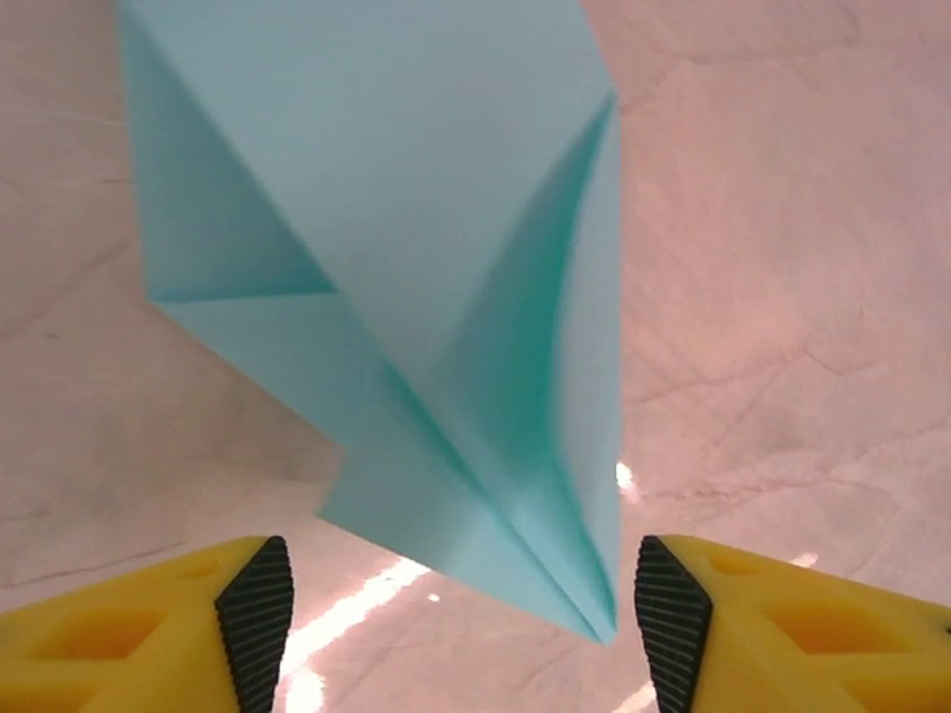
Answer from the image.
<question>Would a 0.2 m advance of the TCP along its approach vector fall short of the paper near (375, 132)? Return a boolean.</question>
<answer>false</answer>
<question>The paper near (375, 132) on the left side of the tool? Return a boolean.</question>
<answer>true</answer>
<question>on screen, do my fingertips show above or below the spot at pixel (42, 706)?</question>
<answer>above</answer>
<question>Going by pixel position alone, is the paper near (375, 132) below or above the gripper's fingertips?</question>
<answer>above</answer>
